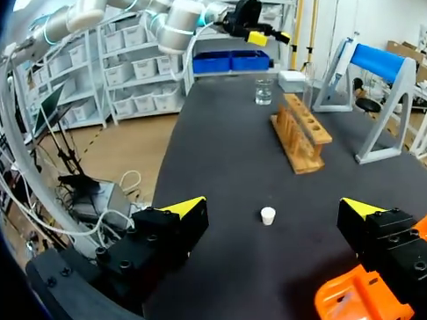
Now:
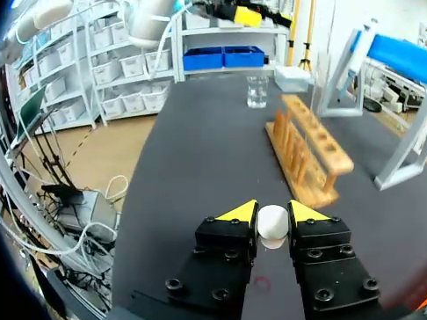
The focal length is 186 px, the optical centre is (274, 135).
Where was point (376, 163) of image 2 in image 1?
[358, 145]
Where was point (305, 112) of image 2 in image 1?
[299, 106]
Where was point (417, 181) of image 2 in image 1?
[396, 161]
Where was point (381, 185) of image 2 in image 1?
[360, 160]
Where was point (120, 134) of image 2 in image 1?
[132, 133]
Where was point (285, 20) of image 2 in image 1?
[285, 38]
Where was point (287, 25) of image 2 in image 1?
[287, 41]
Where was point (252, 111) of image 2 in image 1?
[259, 107]
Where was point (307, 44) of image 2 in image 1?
[309, 48]
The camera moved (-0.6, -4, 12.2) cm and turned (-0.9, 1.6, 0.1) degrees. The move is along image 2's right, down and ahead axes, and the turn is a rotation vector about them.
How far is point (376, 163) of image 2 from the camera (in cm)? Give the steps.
Same point in image 1: (358, 145)
Lens distortion: too large to triangulate
Depth by eye: about 37.1 cm
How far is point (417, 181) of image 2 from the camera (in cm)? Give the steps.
Same point in image 1: (396, 161)
Lens distortion: too large to triangulate
Depth by eye: about 32.2 cm
